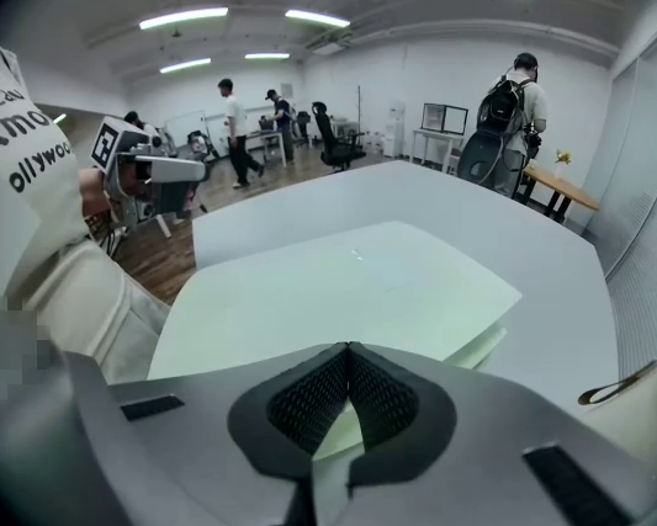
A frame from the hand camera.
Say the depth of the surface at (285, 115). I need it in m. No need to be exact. 3.10 metres.
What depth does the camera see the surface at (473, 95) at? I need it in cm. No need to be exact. Approximately 186 centimetres.
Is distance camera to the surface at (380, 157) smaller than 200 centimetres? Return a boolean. False
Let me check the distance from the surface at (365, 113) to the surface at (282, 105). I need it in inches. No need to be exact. Roughly 81 inches in a straight line.
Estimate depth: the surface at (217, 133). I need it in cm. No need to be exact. About 432 centimetres.
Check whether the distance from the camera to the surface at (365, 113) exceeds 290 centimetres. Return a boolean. True
